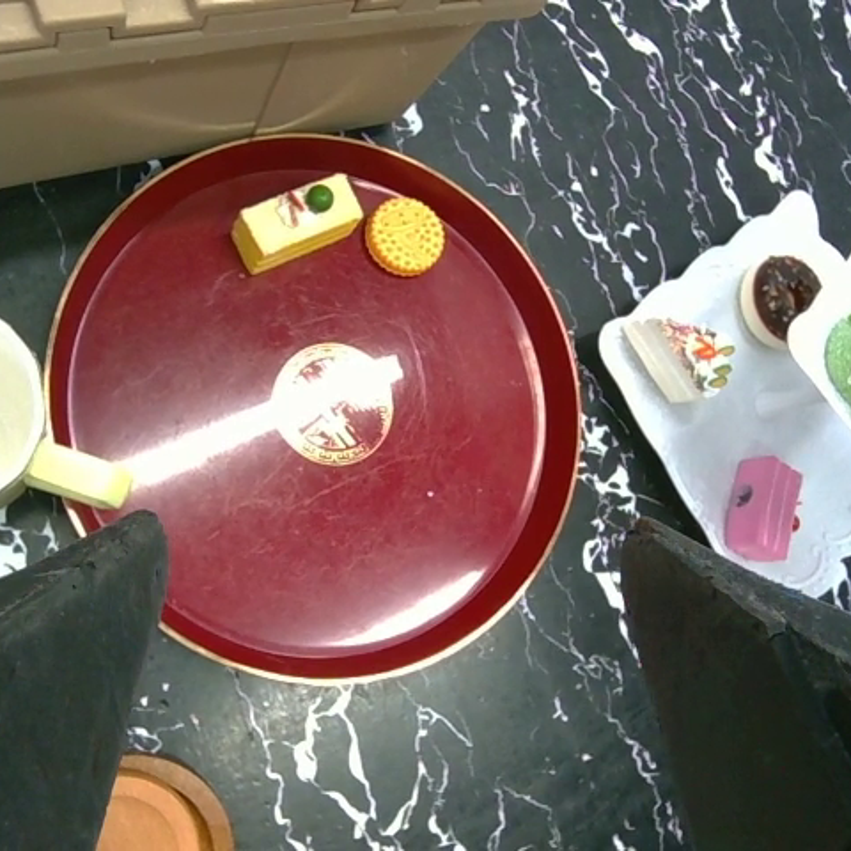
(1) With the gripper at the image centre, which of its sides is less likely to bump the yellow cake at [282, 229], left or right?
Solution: right
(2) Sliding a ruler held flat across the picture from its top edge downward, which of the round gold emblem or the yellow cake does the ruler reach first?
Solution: the yellow cake
